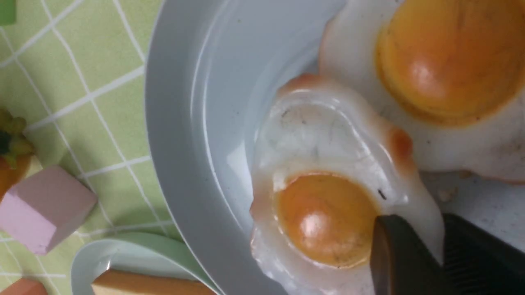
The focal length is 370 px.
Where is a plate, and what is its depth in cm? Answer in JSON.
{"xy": [152, 247], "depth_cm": 19.8}
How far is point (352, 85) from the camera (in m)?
0.112
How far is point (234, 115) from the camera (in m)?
0.154
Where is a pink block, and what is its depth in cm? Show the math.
Location: (46, 205)
Endpoints: (19, 241), (69, 174)
Size in pixels = √((69 - 19)² + (241 - 174)²) = 84 px
Physical size ≈ 5.1 cm
Depth = focal length × physical size / size in pixels = 370 × 5.1 / 84 = 22.5 cm
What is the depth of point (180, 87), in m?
0.146
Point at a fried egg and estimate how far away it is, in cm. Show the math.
Location: (336, 175)
Endpoints: (252, 184), (422, 184)
Size in pixels = 422 - 252 = 170 px
Physical size ≈ 5.3 cm
Depth = focal length × physical size / size in pixels = 370 × 5.3 / 170 = 11.5 cm
